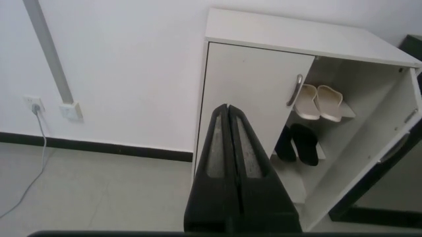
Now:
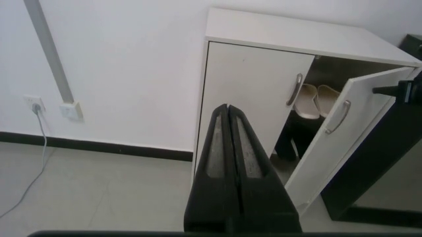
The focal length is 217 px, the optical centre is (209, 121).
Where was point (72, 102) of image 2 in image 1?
[71, 102]
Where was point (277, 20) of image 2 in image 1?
[277, 20]
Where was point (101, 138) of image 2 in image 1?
[101, 138]
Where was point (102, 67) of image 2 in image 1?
[102, 67]
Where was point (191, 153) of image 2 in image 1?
[191, 154]
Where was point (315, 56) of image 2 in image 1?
[315, 56]
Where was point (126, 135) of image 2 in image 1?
[126, 136]
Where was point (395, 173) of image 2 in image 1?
[396, 174]
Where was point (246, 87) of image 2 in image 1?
[247, 88]
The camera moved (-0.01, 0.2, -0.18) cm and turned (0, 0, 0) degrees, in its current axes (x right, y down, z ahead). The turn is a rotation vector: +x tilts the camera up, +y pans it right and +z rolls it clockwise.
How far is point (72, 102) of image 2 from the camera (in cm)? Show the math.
In image 1: (71, 102)
Lens distortion: small
Corrected for the turn = (71, 102) rotated by (0, 0, 0) degrees = (71, 102)
Shift in x = 71 - 72 = -1 px, too small to triangulate
Estimated depth ≈ 84.4 cm
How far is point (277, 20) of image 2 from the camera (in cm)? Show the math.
In image 1: (277, 20)
Lens distortion: small
Corrected for the turn = (277, 20) rotated by (0, 0, 0) degrees = (277, 20)
Shift in x = 277 - 277 = 0 px, too small to triangulate
Estimated depth ≈ 58.9 cm
